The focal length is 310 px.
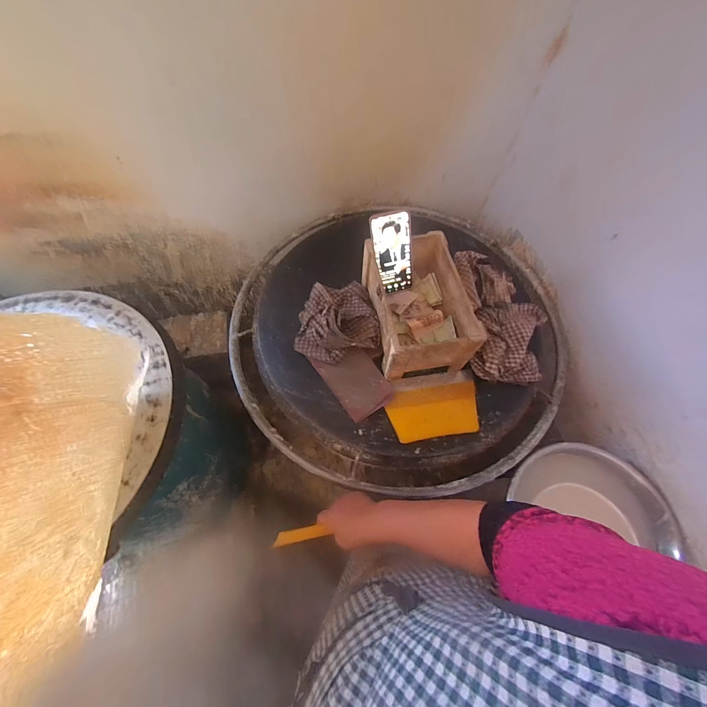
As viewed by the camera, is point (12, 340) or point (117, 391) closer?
point (12, 340)

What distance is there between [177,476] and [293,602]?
2.368ft

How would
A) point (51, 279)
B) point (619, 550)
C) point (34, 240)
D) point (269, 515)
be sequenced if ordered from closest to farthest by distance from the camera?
1. point (619, 550)
2. point (34, 240)
3. point (51, 279)
4. point (269, 515)

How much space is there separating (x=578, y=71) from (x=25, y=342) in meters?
1.014

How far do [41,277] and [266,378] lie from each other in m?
0.873

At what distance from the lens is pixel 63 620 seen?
0.356m

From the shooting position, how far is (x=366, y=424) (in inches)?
22.98

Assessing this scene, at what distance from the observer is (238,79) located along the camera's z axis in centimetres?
64.1

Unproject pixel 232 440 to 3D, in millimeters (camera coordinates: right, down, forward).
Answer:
(-479, 344, 1220)

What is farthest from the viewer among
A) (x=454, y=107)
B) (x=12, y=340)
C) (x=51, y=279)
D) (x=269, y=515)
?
(x=269, y=515)

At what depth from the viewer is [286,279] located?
2.384ft

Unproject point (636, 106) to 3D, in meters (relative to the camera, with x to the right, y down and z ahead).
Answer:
(0.449, -0.393, 0.489)

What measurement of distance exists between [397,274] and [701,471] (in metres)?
0.630

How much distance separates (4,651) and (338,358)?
0.517 metres

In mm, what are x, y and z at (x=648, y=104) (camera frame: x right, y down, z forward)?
(447, -378, 467)

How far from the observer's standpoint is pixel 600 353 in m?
0.668

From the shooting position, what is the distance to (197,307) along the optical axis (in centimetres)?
117.6

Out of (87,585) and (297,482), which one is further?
(297,482)

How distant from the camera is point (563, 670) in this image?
0.154 metres

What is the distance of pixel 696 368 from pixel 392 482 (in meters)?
0.971

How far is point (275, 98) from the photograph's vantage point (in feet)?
2.236

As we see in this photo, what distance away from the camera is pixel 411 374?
2.085 feet
